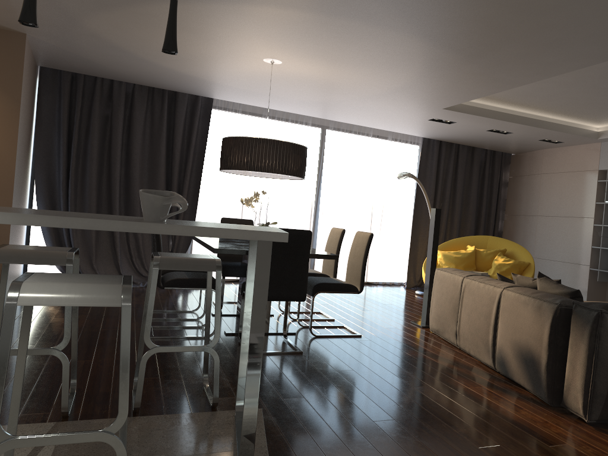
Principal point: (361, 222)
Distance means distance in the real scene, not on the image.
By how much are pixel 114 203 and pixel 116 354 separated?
11.1ft

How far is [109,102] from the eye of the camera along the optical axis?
21.6ft

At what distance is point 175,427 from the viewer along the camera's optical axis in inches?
99.6

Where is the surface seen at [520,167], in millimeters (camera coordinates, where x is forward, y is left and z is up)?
(9279, -2825, 989)

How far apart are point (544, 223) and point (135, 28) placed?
21.6 ft

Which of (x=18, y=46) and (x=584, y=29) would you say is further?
(x=18, y=46)

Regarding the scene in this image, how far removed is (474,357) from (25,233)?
5462 mm

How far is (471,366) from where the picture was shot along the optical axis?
4130mm

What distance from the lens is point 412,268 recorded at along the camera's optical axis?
870cm

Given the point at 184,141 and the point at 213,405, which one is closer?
the point at 213,405

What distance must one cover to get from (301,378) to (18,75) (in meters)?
3.84

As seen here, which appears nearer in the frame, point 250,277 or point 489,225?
point 250,277

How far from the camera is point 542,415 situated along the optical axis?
3.15 m

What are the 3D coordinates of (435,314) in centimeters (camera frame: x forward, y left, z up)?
(509, -72, -90)

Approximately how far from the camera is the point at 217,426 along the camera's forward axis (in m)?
2.58

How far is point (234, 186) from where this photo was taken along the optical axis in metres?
7.56

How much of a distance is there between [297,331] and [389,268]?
4236mm

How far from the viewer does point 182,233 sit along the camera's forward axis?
2.05 metres

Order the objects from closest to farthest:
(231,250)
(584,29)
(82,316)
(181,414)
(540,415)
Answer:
(181,414) → (540,415) → (584,29) → (231,250) → (82,316)

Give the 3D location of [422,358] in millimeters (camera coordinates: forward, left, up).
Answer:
(4233, -493, -1103)

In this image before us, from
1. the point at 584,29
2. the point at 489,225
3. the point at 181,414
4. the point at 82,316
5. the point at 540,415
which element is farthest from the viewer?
the point at 489,225

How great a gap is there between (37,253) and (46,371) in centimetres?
107

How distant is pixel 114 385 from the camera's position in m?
3.02
